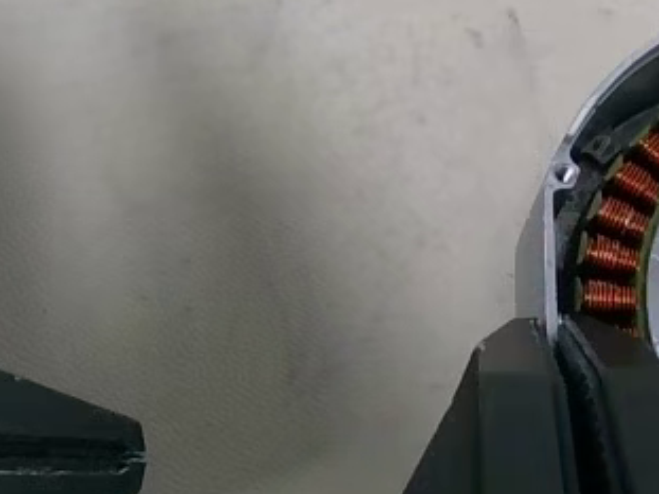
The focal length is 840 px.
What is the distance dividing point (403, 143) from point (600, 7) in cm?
4.6

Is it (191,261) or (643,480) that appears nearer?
(643,480)

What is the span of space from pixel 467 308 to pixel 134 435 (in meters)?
0.06

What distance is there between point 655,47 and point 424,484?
71 mm

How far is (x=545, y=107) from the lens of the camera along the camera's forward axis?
139 mm

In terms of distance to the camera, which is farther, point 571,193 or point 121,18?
point 121,18

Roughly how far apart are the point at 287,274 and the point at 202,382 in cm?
2.0

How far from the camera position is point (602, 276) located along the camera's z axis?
0.355 feet

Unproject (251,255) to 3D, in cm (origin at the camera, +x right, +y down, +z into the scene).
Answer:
(-1.2, 0.1, 13.0)

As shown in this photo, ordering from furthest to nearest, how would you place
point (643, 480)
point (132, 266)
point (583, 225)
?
point (132, 266), point (583, 225), point (643, 480)

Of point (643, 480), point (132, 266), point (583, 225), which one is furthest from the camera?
point (132, 266)

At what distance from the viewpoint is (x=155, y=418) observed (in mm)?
122

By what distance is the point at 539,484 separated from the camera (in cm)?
6.1

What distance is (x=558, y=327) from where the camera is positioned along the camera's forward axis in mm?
93

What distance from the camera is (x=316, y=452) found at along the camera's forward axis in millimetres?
120

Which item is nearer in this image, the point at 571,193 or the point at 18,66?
the point at 571,193

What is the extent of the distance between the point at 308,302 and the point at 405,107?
0.121 ft

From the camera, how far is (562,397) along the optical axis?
2.81 inches

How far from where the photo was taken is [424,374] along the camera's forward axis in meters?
0.12

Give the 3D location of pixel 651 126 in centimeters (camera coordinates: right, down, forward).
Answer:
(4.6, -1.7, 11.4)

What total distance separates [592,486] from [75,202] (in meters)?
0.09

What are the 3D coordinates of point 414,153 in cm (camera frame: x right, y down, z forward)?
(1.4, -1.5, 13.6)

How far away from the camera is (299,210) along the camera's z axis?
133 millimetres
